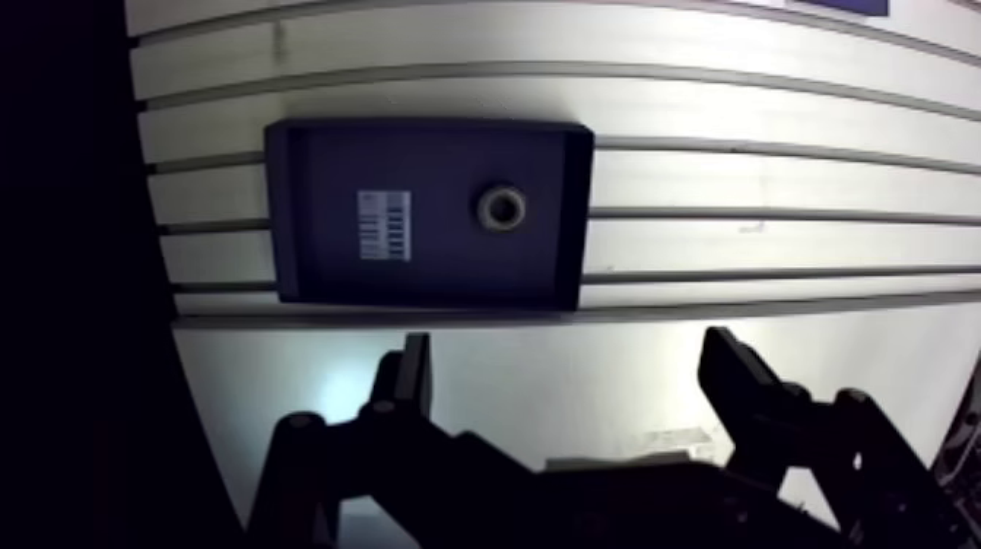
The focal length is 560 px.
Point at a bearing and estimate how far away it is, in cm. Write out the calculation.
Location: (501, 206)
Endpoints: (476, 208), (526, 208)
Apparent size = 526 − 476 = 50 px
Physical size ≈ 3.3 cm
Depth = focal length × physical size / apparent size = 560 × 3.3 / 50 = 37.0 cm
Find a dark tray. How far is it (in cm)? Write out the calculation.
Location: (329, 175)
Endpoints: (268, 209), (587, 216)
Apparent size = √((587 − 268)² + (216 − 209)²) = 319 px
Physical size ≈ 21.0 cm
Depth = focal length × physical size / apparent size = 560 × 21.0 / 319 = 36.9 cm
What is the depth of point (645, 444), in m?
0.455
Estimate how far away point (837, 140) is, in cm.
35.3
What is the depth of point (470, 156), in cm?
36.4
